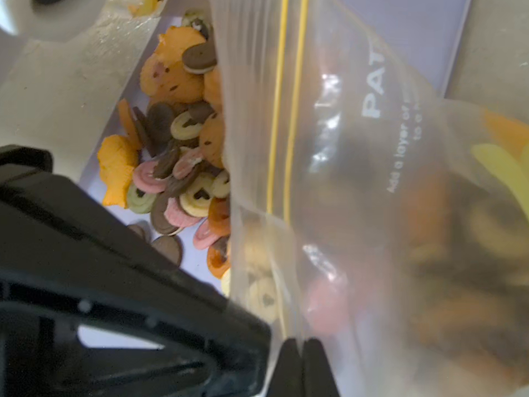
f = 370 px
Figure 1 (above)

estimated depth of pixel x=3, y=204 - 10cm
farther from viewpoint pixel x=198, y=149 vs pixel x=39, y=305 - pixel x=198, y=149
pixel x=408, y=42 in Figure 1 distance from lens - 24cm
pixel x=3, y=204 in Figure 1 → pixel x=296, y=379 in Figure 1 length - 8cm
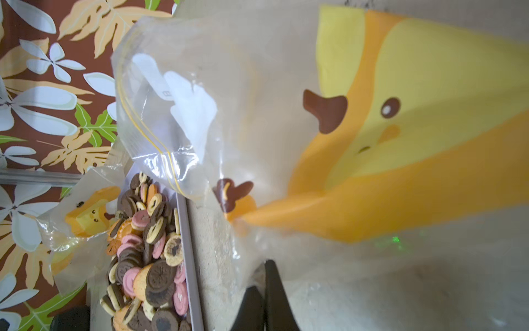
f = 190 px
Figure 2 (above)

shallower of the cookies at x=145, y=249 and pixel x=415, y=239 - pixel x=415, y=239
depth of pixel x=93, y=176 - 34cm
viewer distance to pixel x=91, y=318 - 50cm
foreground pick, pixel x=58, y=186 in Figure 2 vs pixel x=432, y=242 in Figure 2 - pixel x=432, y=242 in Figure 2
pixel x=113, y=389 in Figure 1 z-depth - 12cm
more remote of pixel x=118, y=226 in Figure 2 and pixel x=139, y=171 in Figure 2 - pixel x=139, y=171 in Figure 2
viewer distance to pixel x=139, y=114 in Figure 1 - 32cm
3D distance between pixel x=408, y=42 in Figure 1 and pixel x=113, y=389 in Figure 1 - 24cm
